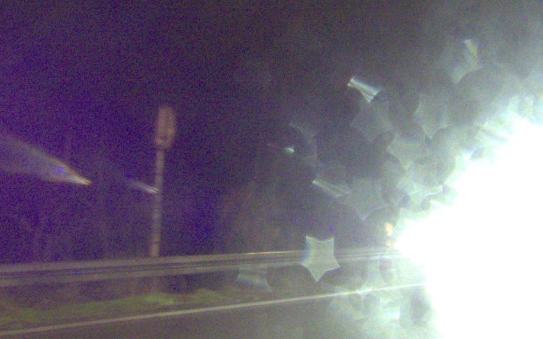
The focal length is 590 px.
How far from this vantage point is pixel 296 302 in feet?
34.4

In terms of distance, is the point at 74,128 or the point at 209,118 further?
the point at 209,118

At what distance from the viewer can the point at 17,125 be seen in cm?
1473

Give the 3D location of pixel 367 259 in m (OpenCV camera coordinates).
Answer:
(2.06, 1.87, 12.65)

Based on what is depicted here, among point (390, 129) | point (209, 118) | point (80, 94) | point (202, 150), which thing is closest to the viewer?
point (80, 94)

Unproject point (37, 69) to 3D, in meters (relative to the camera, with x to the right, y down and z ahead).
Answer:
(-4.99, -2.05, 12.56)

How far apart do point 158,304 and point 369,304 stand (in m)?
3.50

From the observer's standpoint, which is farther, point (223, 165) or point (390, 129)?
point (390, 129)

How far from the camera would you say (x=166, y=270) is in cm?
931

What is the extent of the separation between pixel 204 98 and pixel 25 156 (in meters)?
10.1

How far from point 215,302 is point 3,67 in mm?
8406

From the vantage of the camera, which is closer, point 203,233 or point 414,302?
point 414,302

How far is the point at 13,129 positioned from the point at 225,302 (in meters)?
6.75

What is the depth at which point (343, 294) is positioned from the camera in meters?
11.1

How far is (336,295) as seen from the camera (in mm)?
11037

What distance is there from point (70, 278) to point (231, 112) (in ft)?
41.7

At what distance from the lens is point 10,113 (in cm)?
1601

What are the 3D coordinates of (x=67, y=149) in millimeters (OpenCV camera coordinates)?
(-4528, -418, 12988)

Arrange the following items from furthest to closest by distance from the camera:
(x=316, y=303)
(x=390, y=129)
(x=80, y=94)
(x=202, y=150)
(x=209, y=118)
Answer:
(x=390, y=129), (x=209, y=118), (x=202, y=150), (x=80, y=94), (x=316, y=303)

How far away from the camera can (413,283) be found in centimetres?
1263

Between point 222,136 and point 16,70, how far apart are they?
9.09 m

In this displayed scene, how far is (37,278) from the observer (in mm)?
7934

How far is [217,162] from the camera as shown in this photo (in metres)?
20.9
